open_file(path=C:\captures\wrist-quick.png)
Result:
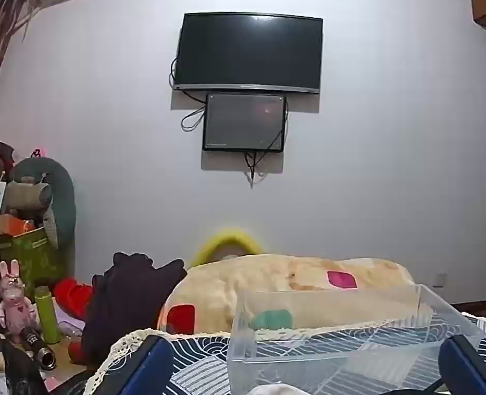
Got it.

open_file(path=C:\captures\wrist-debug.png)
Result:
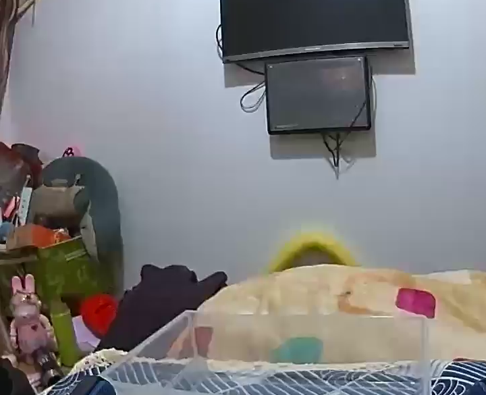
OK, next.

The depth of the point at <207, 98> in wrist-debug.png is 5.7 feet.
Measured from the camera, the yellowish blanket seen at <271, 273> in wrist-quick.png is 2.7 feet away.
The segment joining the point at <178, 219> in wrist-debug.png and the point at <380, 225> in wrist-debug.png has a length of 2.8 feet.
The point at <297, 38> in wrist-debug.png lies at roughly 5.0 feet from the camera.
